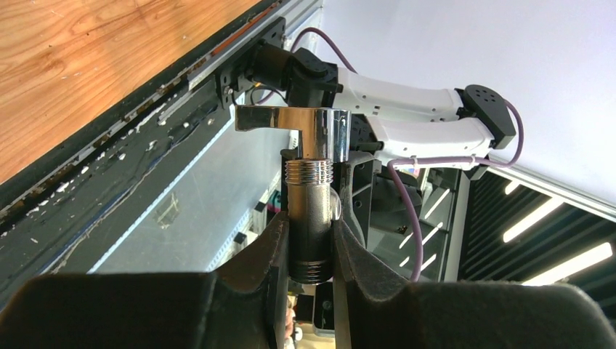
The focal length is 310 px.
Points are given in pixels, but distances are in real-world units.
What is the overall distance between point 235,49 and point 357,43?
39.3cm

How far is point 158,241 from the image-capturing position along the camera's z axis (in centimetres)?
46.2

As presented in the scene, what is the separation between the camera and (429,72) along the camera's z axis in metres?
0.724

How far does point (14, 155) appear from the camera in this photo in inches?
8.89

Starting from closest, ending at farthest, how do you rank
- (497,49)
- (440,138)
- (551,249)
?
1. (440,138)
2. (497,49)
3. (551,249)

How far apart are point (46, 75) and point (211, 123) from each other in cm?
24.0

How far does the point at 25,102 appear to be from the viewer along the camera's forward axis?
8.63 inches

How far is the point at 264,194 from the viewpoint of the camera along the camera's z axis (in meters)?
0.919

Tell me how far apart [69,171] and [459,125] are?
17.88 inches

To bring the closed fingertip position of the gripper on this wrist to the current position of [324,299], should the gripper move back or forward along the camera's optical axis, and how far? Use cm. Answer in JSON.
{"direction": "forward", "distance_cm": 11.9}

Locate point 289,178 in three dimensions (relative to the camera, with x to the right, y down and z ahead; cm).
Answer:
(-1.0, 0.0, 12.6)

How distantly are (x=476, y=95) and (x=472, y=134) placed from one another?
0.086 m

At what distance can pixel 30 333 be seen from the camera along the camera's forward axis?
0.099 feet

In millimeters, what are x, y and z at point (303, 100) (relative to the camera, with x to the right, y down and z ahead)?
(-15, -113, 459)

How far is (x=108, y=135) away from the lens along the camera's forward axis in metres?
0.310

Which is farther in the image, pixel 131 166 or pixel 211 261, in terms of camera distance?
pixel 211 261

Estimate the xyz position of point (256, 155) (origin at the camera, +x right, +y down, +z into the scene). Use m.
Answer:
(-0.130, -0.050, 0.718)

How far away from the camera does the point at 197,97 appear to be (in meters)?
0.410

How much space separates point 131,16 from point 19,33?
0.090 m

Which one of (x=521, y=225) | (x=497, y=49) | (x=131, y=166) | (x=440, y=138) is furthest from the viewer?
(x=521, y=225)

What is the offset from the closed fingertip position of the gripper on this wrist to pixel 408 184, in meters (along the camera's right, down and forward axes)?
(0.107, -0.011, 0.203)

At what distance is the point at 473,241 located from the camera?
4242 mm

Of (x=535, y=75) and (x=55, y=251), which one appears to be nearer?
(x=55, y=251)

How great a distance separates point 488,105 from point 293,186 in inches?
17.19

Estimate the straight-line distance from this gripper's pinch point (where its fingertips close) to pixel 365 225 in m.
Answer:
0.113

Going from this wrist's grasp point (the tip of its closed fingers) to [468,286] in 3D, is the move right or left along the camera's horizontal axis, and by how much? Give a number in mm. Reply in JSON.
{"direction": "right", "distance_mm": 18}

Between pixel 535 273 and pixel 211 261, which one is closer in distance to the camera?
pixel 211 261
